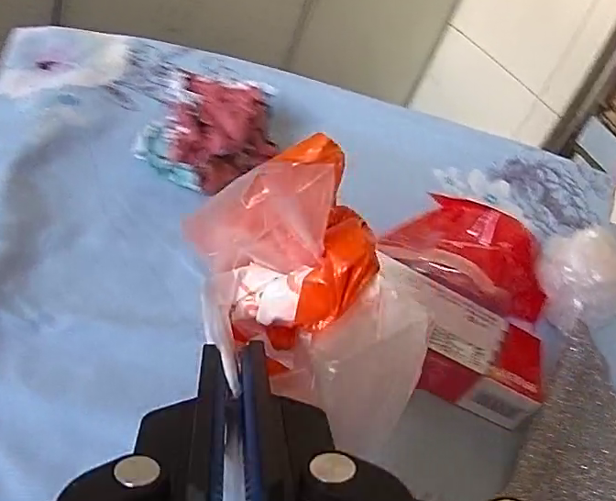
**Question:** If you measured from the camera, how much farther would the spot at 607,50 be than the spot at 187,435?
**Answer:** 38.3 cm

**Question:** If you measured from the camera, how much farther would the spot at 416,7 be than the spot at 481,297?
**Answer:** 72.1 cm

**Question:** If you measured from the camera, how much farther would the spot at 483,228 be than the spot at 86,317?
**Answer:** 4.4 cm

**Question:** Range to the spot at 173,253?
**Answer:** 24.5 cm

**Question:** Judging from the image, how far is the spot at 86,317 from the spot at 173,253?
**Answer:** 5.3 cm

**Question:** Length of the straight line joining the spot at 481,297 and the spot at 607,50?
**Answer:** 37.2 cm

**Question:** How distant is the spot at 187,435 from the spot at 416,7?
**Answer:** 103.7 cm

